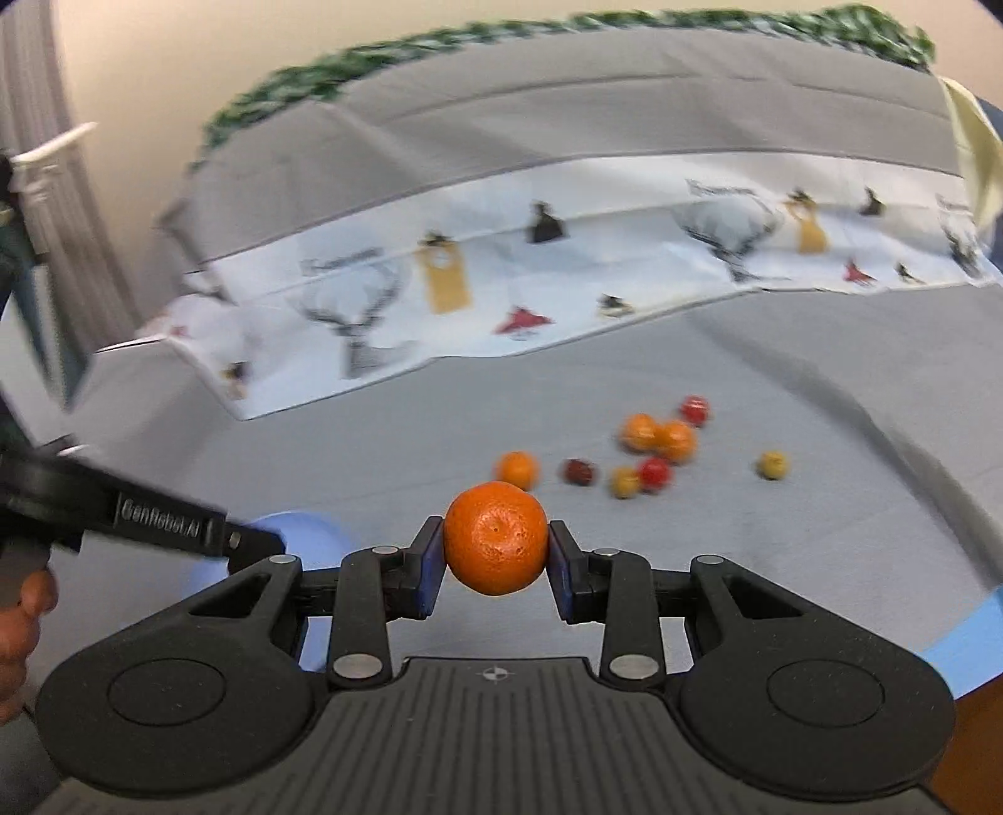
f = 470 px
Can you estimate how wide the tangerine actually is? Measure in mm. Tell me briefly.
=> 29 millimeters
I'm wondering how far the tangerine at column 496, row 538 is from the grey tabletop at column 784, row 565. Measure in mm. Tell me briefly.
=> About 295 millimeters, straight-line.
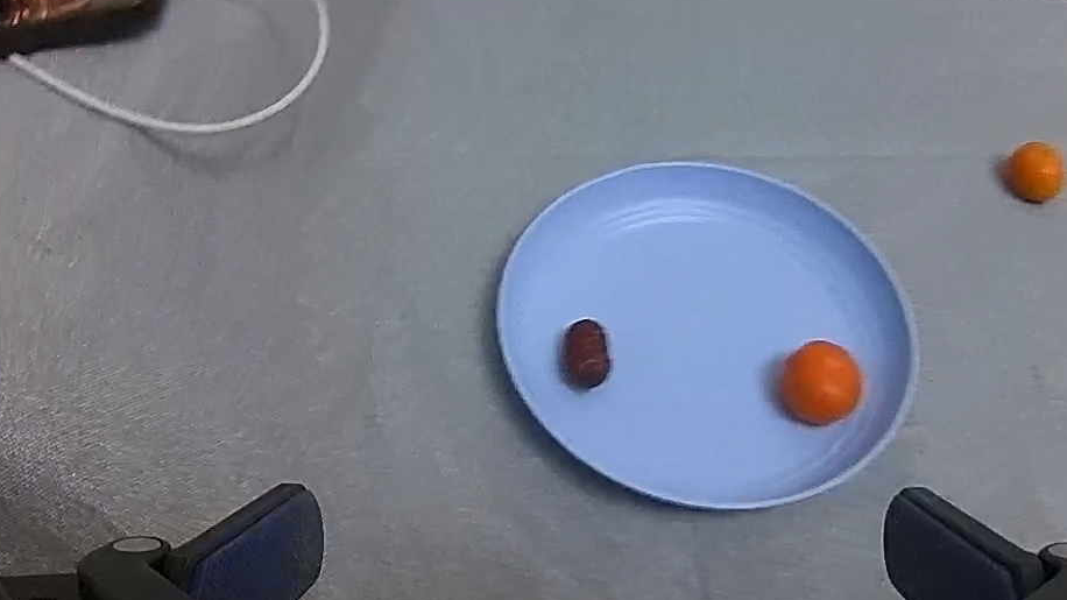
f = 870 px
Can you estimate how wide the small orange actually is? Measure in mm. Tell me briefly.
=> 38 millimeters
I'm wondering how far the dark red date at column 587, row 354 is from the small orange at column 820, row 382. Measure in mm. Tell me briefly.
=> About 104 millimeters, straight-line.
